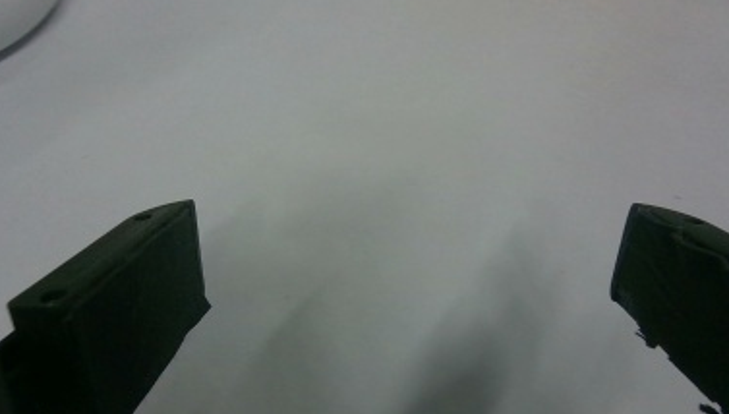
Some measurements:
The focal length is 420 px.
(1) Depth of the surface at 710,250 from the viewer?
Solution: 2.6 in.
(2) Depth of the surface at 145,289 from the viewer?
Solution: 2.8 in.
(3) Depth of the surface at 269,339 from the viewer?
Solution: 4.8 in.
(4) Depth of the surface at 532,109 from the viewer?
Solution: 6.9 in.
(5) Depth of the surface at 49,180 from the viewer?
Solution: 5.7 in.
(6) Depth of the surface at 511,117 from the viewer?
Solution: 6.8 in.
